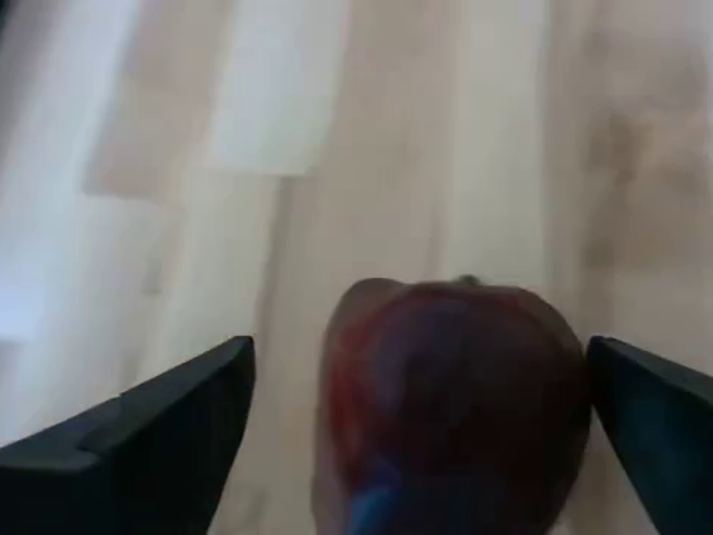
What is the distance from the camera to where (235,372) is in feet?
0.310

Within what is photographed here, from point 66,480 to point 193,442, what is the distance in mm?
27

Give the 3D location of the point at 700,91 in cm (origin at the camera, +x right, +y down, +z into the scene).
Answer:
(12.1, -6.2, 16.2)

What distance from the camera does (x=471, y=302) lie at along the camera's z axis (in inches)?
3.77

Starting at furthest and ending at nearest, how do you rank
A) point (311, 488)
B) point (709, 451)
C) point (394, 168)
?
point (394, 168), point (311, 488), point (709, 451)

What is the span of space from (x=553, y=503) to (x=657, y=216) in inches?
4.08

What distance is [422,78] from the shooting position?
0.576 ft

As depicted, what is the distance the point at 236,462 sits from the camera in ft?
0.479

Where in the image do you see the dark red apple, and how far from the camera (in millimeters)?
(458,393), 88 millimeters

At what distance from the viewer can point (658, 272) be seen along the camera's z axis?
146mm

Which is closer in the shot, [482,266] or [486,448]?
[486,448]

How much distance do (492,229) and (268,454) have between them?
0.327 ft

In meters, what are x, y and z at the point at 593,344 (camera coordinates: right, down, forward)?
(0.052, 0.017, 0.102)

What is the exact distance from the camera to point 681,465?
75mm

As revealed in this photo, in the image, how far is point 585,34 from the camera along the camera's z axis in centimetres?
17.3

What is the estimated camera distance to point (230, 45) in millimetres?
189

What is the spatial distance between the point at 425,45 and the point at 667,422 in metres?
0.152

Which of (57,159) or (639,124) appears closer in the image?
(639,124)
